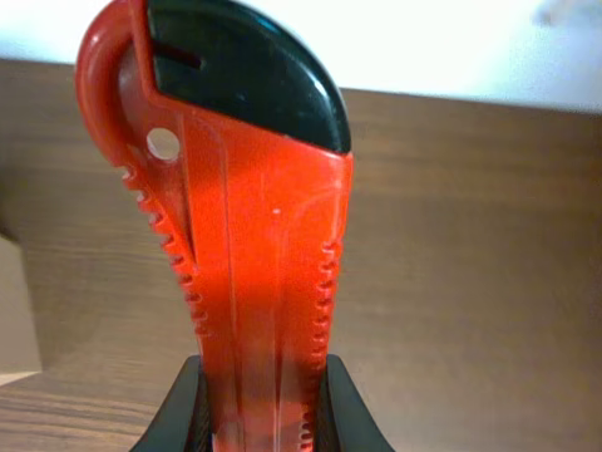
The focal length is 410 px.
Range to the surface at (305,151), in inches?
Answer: It's about 2.4 inches away.
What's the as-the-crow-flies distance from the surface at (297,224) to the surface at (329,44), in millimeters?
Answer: Just about 463 millimeters.
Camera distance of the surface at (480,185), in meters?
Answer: Close to 0.520 meters.
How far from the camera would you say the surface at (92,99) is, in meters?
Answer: About 0.057 meters from the camera.
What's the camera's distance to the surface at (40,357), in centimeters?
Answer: Roughly 37.6 centimeters.
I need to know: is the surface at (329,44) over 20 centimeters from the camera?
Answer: Yep.
